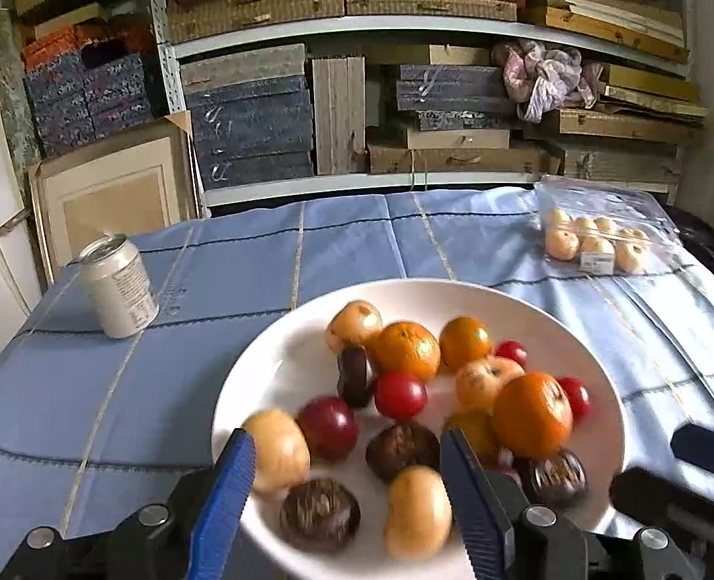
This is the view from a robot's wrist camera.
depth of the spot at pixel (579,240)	416 mm
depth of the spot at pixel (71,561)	55 mm
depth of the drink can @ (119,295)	327 mm
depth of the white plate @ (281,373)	281 mm
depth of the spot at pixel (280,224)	523 mm
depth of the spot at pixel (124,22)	1133 mm
